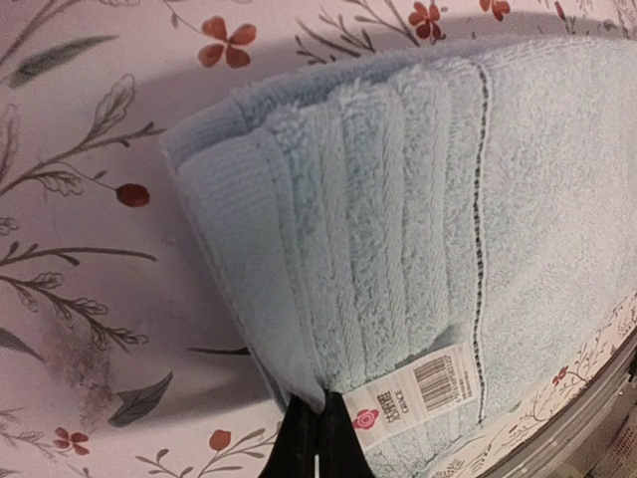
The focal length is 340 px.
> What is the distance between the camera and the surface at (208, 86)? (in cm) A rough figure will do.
About 7 centimetres
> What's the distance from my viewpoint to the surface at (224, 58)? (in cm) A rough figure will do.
About 7 centimetres
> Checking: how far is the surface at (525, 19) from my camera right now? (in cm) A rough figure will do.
About 9 centimetres
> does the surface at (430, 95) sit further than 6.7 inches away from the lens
Nope
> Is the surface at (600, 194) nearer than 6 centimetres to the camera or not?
Nope
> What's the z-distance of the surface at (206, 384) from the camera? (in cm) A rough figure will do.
About 9 centimetres
